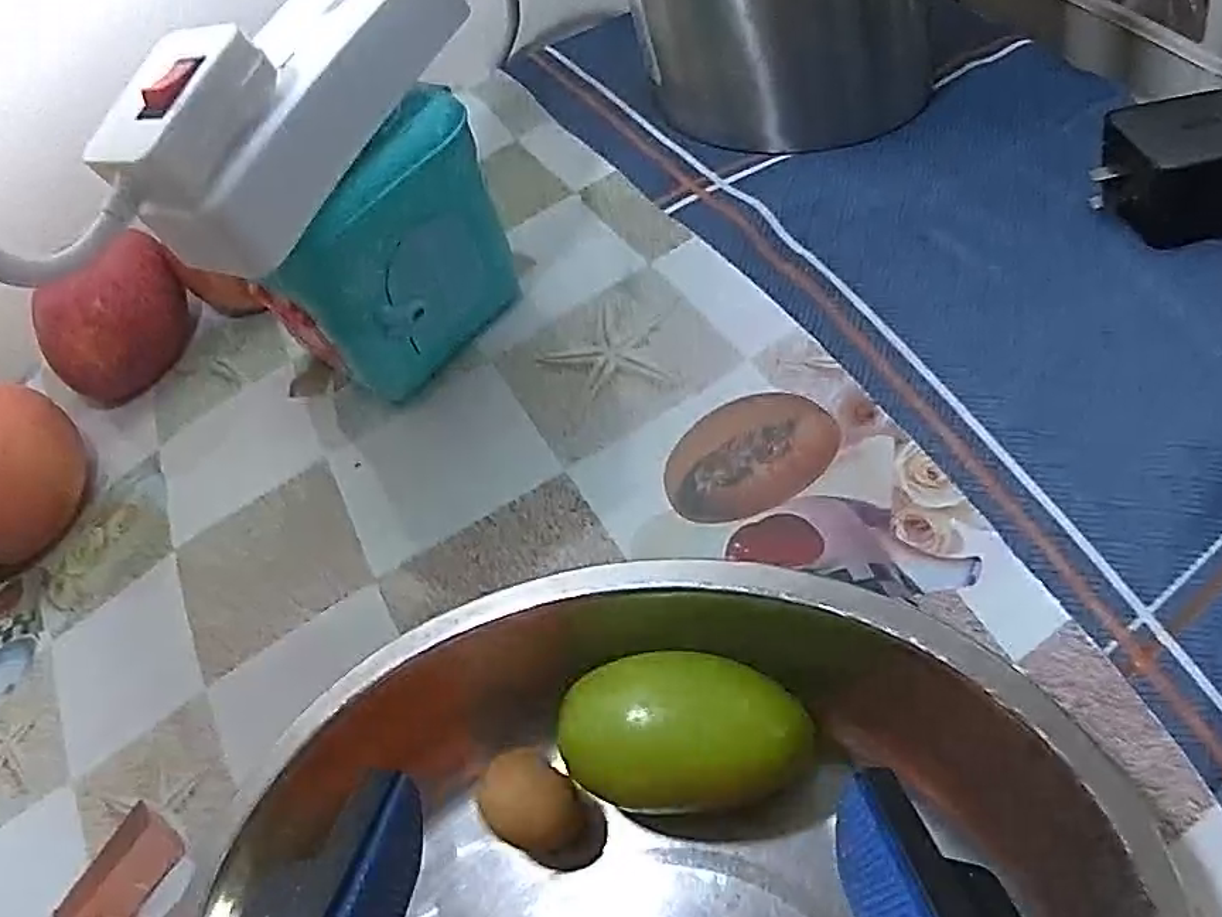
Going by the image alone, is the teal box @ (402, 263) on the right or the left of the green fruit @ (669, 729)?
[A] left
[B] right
A
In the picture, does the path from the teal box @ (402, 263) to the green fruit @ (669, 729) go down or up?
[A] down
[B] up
A
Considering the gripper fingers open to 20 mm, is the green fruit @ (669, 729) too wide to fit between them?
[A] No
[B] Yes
B
